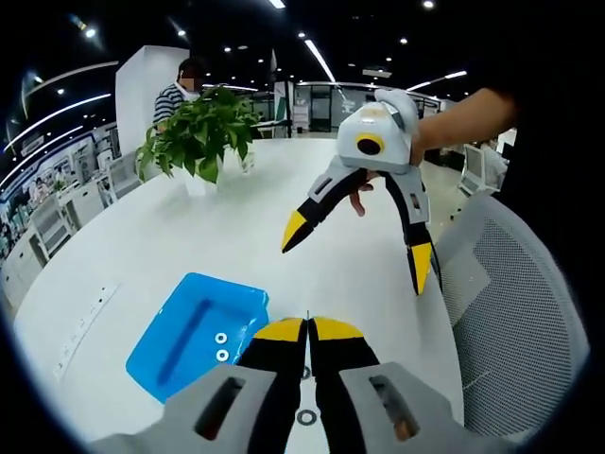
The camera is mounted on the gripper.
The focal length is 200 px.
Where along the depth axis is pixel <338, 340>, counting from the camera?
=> 7.9 cm
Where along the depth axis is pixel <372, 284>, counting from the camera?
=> 28.7 cm
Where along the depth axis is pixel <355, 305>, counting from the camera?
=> 25.6 cm
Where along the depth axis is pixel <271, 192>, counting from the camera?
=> 58.2 cm
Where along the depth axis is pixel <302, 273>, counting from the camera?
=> 31.0 cm
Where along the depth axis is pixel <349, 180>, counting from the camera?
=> 22.2 cm
